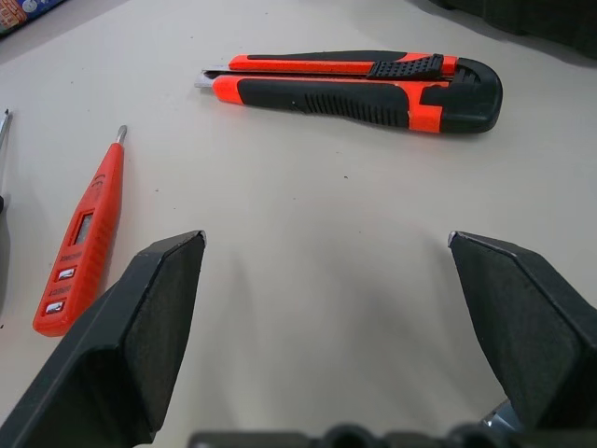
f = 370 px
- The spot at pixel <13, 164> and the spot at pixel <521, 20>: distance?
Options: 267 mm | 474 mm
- 267 mm
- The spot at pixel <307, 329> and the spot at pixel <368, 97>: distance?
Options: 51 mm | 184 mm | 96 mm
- 96 mm
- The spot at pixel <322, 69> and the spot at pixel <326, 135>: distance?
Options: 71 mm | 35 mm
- 35 mm
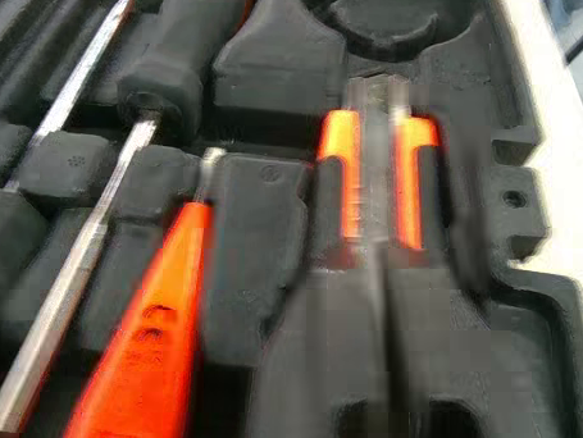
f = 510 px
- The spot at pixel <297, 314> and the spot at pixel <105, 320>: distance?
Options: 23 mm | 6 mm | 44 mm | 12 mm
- 44 mm
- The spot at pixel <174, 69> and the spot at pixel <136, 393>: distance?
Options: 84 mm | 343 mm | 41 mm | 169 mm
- 84 mm
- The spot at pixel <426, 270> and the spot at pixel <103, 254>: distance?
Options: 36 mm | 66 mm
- 66 mm
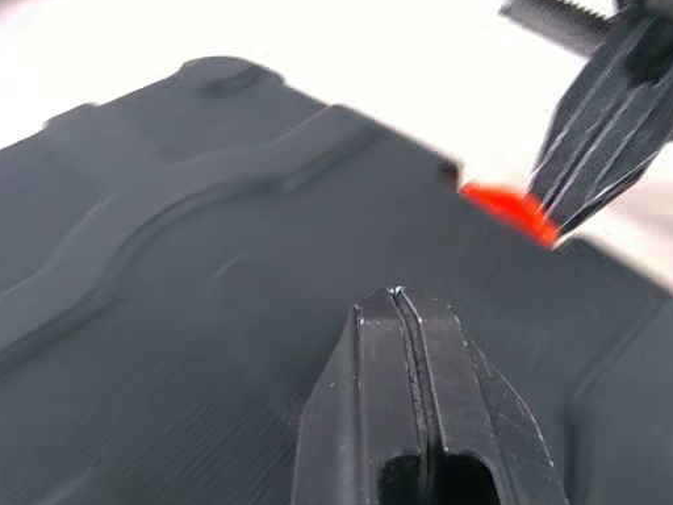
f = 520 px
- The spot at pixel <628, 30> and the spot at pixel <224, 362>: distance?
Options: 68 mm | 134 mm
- 134 mm
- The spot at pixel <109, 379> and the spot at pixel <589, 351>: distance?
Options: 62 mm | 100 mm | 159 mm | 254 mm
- 100 mm
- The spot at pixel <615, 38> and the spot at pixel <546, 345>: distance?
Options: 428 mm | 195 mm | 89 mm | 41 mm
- 89 mm
